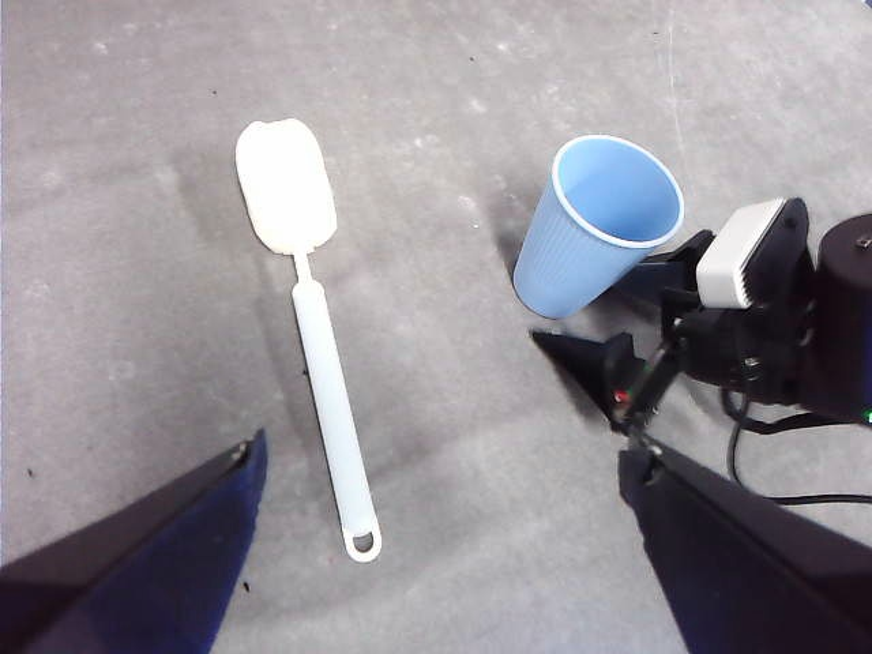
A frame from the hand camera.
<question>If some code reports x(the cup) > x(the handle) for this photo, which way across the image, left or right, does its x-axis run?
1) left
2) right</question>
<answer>2</answer>
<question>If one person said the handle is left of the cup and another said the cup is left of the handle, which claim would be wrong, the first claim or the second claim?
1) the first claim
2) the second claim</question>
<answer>2</answer>
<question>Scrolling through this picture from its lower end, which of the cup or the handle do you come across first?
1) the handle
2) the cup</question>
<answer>1</answer>
